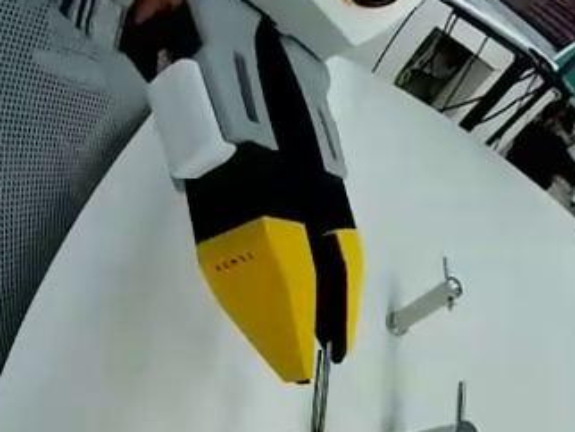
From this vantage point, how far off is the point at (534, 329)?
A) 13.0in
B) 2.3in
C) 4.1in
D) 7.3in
A) 13.0in
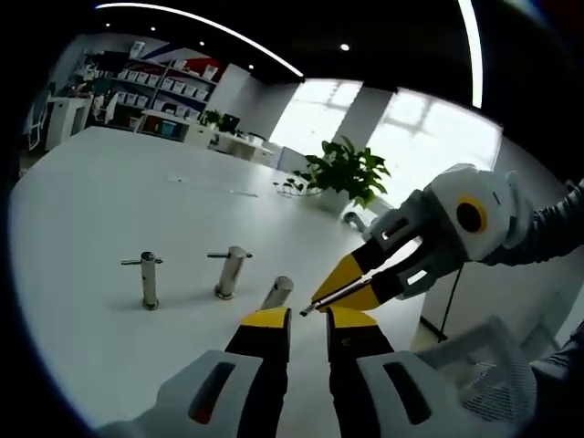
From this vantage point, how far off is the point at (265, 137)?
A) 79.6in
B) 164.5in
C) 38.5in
B) 164.5in
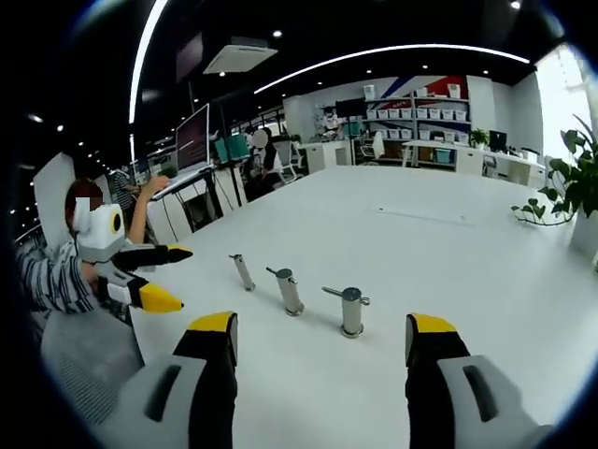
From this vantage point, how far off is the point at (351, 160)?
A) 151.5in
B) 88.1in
A) 151.5in
